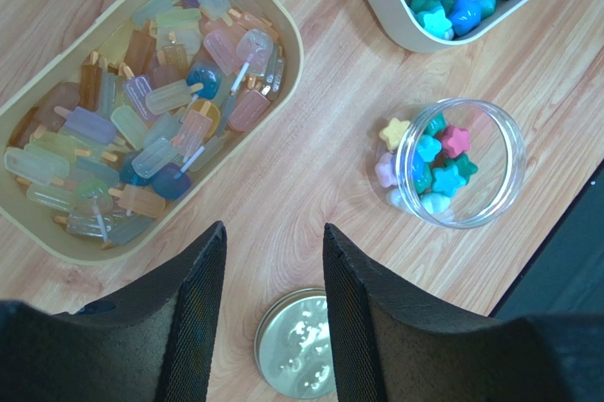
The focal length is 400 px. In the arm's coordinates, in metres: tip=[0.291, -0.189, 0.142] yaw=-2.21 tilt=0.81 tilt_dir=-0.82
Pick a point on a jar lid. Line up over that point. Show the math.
Jar lid: pixel (293, 360)
Going straight down, the gripper lands at: (238, 194)
Offset right in the image ~ 0.040 m
Offset up in the image ~ -0.123 m
Image right, in the arm's axes = (cos(yaw), sin(yaw)) = (cos(-2.21), sin(-2.21)) = (-0.597, -0.803)
Image up, in the arm's axes = (-sin(yaw), cos(yaw)) = (0.803, -0.597)
Move = offset right * image right + offset up * image up = 0.040 * (-0.597, -0.803) + (-0.123) * (0.803, -0.597) = (-0.123, 0.041) m
Target = tip + move = (0.291, -0.189) + (-0.123, 0.041) = (0.168, -0.148) m
Distance to move = sqrt((-0.123)**2 + 0.041**2) = 0.130 m
Already lined up (within 0.02 m)? 0.130 >= 0.02, so no
